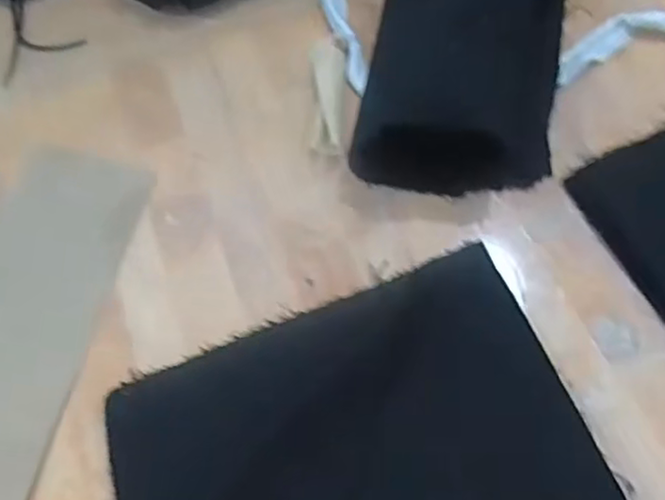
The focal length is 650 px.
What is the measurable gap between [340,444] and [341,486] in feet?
0.09

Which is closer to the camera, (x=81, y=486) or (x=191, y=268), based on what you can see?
(x=81, y=486)

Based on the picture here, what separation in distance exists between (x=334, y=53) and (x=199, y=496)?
44.7cm

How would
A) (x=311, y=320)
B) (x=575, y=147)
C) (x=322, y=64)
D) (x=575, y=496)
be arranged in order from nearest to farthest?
(x=575, y=496) → (x=311, y=320) → (x=575, y=147) → (x=322, y=64)

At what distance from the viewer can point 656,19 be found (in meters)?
0.67

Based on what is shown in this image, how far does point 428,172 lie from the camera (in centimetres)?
55.6

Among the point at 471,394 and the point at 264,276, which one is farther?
the point at 264,276

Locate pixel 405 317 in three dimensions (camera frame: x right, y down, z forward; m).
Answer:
(0.057, 0.053, 0.510)

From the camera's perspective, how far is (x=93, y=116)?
2.188ft

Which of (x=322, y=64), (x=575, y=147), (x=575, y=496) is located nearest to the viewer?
(x=575, y=496)

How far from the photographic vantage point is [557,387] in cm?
48.0

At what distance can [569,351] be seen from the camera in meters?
0.51

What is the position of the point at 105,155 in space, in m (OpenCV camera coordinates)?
(-0.220, -0.092, 0.633)

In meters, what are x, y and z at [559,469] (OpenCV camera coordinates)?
(0.159, 0.154, 0.458)

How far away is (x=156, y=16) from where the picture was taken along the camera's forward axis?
0.76 metres

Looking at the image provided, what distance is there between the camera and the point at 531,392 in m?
0.48

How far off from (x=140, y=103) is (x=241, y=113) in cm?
11.0

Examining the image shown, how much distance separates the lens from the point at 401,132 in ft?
1.74

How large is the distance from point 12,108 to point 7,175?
3.95 inches

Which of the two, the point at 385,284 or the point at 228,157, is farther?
the point at 228,157

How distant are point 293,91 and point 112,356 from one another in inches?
12.27

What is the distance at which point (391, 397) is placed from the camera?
0.48m

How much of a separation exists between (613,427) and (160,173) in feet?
1.45
